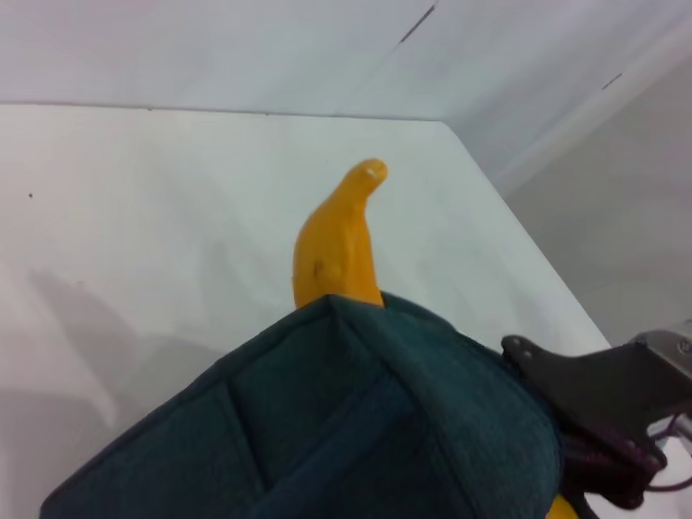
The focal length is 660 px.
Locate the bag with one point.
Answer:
(357, 434)

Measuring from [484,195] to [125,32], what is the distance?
537 millimetres

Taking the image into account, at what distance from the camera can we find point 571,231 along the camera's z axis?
152.4cm

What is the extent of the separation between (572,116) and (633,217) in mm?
366

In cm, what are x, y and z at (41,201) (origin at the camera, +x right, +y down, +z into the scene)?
(-17.2, -3.5, 38.4)

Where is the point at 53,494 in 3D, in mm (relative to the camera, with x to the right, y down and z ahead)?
(-124, 101, 289)

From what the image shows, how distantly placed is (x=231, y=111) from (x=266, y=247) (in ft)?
0.46

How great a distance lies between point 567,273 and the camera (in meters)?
1.57

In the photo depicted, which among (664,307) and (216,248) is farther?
(664,307)

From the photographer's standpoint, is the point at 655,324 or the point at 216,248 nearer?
the point at 216,248

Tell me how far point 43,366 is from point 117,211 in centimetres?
12.2

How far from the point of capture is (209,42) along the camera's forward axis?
0.46 metres

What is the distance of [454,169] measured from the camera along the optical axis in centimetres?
82.1

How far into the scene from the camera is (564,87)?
1017mm

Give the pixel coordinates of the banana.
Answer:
[336, 249]

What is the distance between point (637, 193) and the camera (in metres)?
1.43

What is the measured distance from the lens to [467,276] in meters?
0.69

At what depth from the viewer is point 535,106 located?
3.367 feet

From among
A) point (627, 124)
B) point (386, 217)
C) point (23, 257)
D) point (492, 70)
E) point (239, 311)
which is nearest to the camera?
point (23, 257)
